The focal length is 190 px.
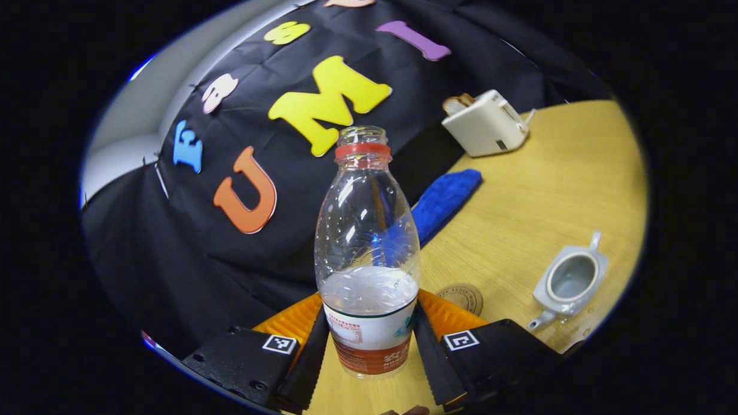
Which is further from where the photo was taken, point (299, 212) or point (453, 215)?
point (299, 212)

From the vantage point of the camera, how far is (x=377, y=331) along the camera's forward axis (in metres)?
0.077

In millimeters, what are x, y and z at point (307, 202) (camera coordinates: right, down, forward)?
(-183, -17, 540)

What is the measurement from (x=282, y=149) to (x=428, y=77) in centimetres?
53.8

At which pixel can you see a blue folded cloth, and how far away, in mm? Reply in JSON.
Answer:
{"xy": [444, 199], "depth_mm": 391}

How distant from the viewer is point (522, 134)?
0.295 metres

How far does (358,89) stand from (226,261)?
2.753 ft

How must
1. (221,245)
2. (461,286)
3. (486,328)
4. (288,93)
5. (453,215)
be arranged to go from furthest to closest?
(221,245) > (288,93) > (453,215) > (461,286) > (486,328)

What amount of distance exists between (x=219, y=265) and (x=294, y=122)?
26.54 inches

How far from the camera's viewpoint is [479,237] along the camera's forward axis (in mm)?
261

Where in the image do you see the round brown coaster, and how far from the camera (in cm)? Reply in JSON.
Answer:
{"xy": [463, 296], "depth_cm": 19.2}

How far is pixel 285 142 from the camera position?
0.519 metres

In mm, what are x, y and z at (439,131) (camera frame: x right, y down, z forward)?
(216, -267, 513)

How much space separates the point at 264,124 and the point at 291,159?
0.620ft

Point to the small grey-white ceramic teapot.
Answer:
[567, 279]

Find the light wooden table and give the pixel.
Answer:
[545, 190]

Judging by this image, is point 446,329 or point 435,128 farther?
point 435,128

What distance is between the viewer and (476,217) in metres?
0.306

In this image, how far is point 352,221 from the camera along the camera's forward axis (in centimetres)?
8.4

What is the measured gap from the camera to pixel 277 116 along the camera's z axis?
0.495 m

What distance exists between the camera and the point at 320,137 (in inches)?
19.98
